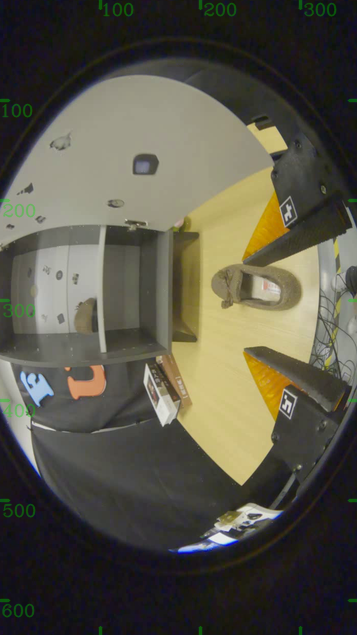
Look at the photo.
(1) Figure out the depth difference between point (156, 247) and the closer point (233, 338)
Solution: about 10.9 centimetres
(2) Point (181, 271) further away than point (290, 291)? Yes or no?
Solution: yes
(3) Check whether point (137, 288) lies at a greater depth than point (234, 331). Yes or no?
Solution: yes
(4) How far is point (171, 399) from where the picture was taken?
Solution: about 59.8 centimetres
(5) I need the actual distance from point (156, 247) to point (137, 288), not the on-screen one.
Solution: about 24.9 centimetres
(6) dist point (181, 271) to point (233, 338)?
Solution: about 35.1 centimetres
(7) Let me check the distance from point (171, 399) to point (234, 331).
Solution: about 40.1 centimetres
